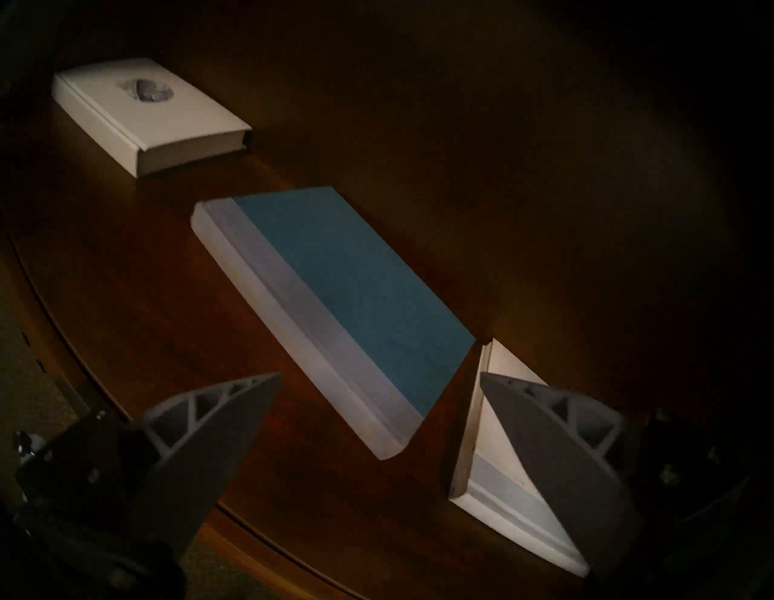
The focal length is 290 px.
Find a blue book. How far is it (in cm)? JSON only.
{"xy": [377, 342], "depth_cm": 23.1}
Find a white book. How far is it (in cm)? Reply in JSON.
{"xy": [149, 117], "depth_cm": 25.0}
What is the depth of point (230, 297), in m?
0.222
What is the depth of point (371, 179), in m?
0.319
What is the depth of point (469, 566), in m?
0.181
